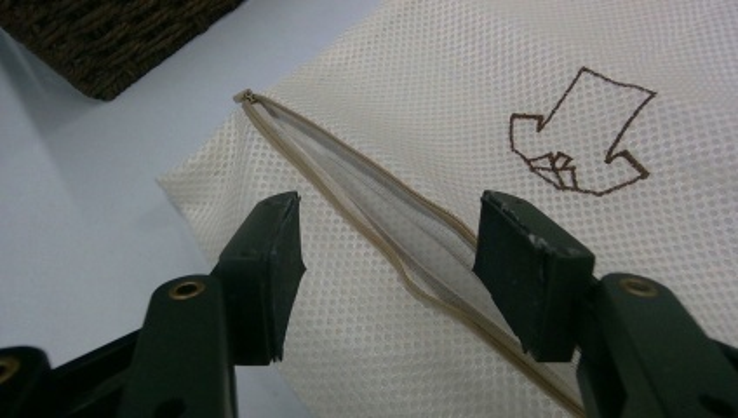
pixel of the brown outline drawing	<580, 131>
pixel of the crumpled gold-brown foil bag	No crumpled gold-brown foil bag in this image
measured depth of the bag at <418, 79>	20.7 cm
